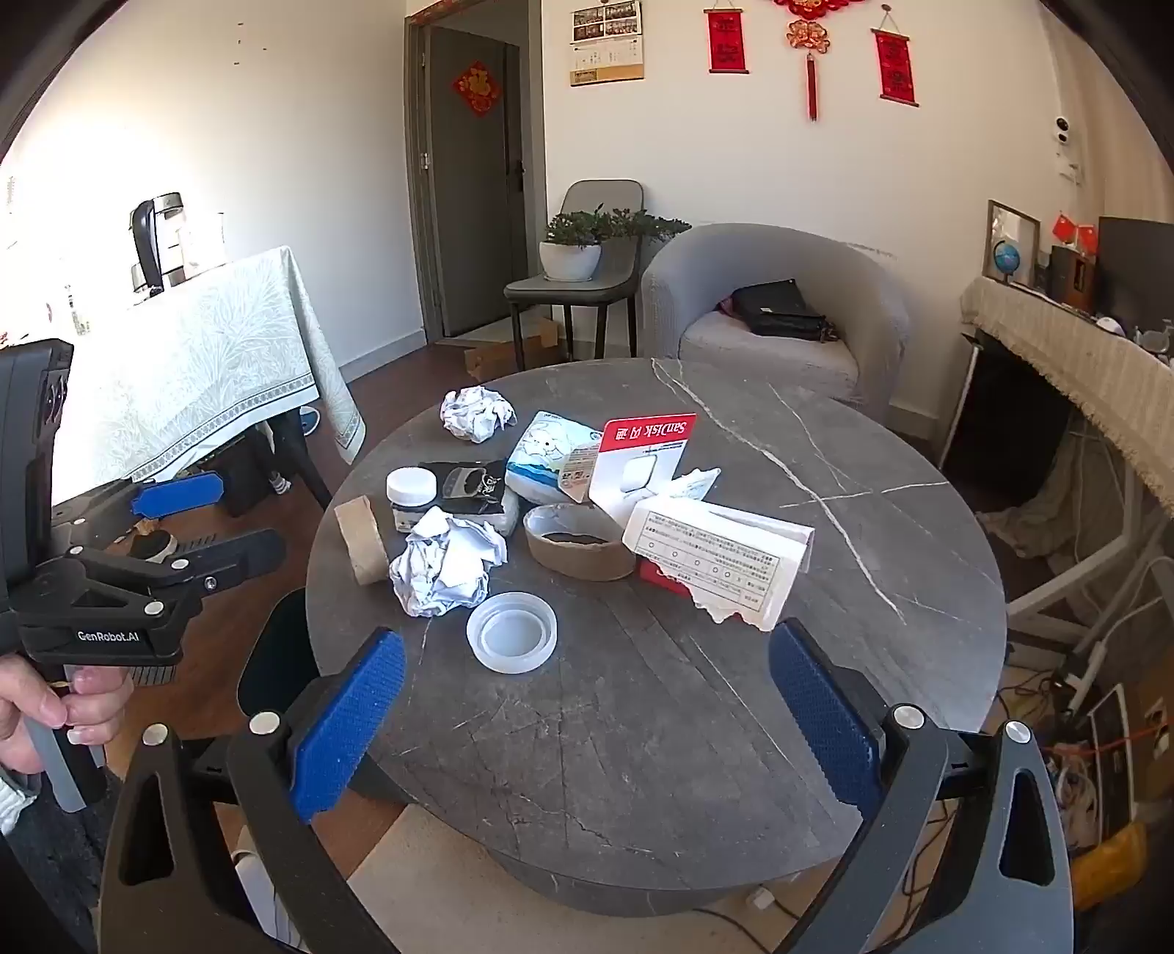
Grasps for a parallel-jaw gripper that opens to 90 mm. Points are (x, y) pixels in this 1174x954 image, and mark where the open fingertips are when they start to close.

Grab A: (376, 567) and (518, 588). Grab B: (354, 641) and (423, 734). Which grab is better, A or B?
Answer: A

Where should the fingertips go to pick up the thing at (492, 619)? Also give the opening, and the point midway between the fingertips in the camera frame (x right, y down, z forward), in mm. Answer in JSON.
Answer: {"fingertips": [[375, 612], [533, 542]], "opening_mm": 85, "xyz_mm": [-60, 38, 202]}

